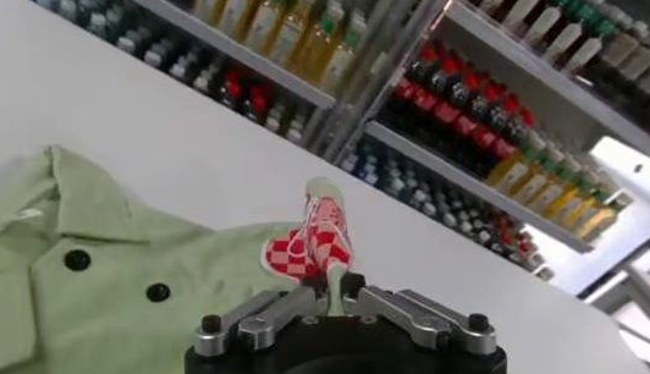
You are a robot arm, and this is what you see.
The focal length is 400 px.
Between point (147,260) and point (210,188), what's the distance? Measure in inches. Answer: About 4.7 in.
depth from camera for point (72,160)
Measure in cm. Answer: That's 33.7 cm.
